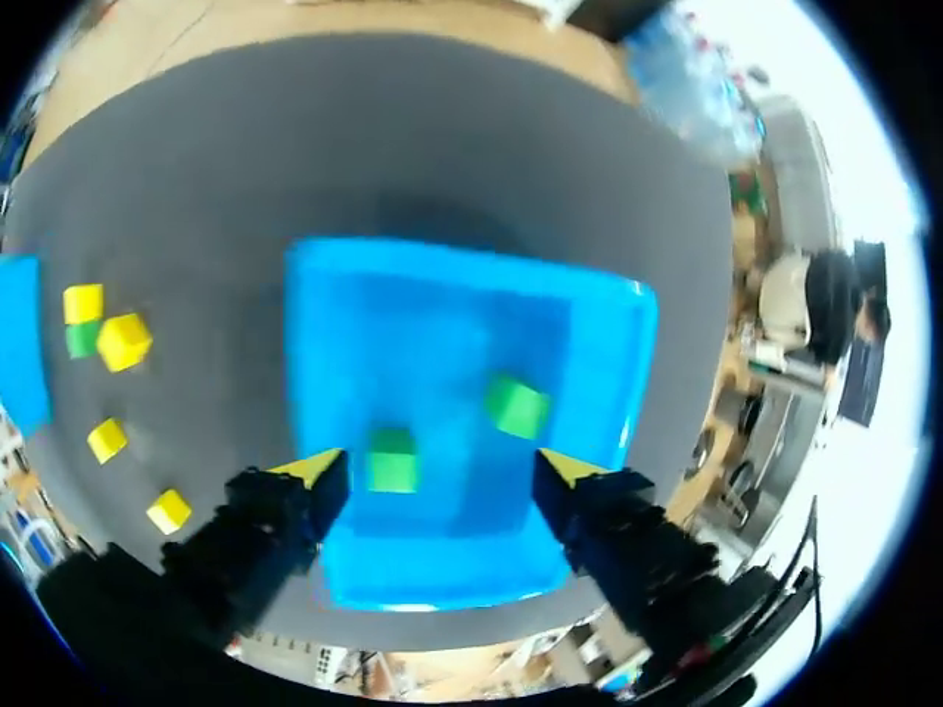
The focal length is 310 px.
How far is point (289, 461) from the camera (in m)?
0.196
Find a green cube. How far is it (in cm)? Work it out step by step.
Position in the image: (519, 411)
Edge pixels: (486, 394), (544, 423)
Apparent size = sqrt((544 - 486)^2 + (423 - 394)^2) = 65 px
Physical size: about 4.2 cm
Depth = focal length * physical size / apparent size = 310 * 4.2 / 65 = 20.0 cm
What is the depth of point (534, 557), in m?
0.209
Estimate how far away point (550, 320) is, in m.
0.203
